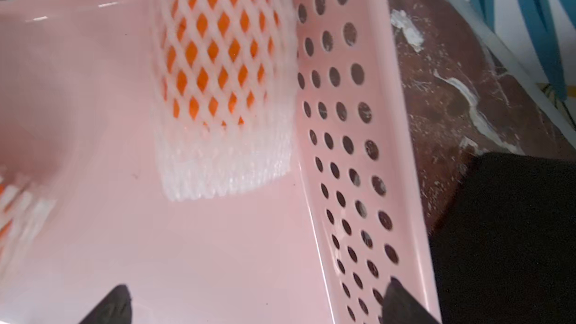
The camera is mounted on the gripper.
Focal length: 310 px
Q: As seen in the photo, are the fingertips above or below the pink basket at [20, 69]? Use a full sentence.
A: The fingertips appear below the pink basket at [20, 69] in the photo.
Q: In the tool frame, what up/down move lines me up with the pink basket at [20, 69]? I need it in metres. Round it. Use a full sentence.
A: In the end effector's frame, the vertical correction needed to align with the pink basket at [20, 69] is 0.04 metres up.
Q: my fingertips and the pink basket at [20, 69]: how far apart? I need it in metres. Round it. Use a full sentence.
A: Distance from the claw tips to the pink basket at [20, 69] is estimated at 0.14 metres.
